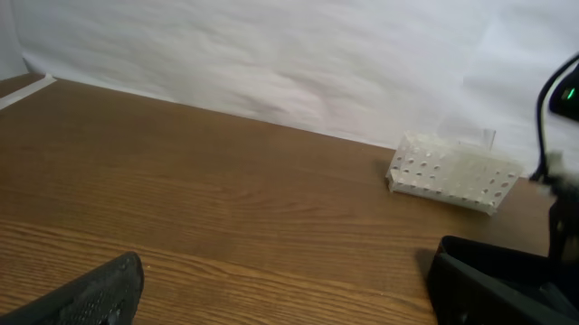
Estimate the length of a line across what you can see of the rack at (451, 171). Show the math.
Real span: about 18.8 cm
Edges: (392, 157), (512, 186)
Span in the image = sqrt((512 - 392)^2 + (186 - 157)^2) = 123 px
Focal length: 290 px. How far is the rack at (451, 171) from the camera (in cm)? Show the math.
Distance = focal length * real span / span in the image = 290 * 18.8 / 123 = 44.3 cm
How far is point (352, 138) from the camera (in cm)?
64.1
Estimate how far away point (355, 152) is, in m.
0.596
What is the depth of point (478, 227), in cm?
44.9
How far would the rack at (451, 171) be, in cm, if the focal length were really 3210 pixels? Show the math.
Distance = focal length * real span / span in the image = 3210 * 18.8 / 123 = 490.6 cm
